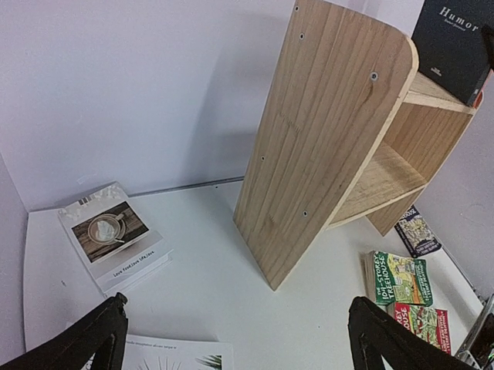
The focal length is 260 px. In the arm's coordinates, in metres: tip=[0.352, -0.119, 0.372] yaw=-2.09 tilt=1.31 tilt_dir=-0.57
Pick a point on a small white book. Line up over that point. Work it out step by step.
Small white book: at (116, 235)
Where the gripper would land: below the image
Gap right in the image: about -0.174 m
Gap up in the image: about 0.246 m
Image right, in the arm's axes = (cos(yaw), sin(yaw)) = (cos(-2.09), sin(-2.09)) = (-0.496, -0.868)
Image up, in the arm's axes = (-sin(yaw), cos(yaw)) = (0.868, -0.496)
Move = gap right * image right + gap up * image up = -0.174 * (-0.496, -0.868) + 0.246 * (0.868, -0.496) = (0.300, 0.029) m
New position = tip + move = (0.352, -0.119) + (0.300, 0.029) = (0.652, -0.090) m
Length of the move = sqrt(0.300^2 + 0.029^2) = 0.301 m
Lined up before moving (within 0.02 m)? 0.301 >= 0.02, so no
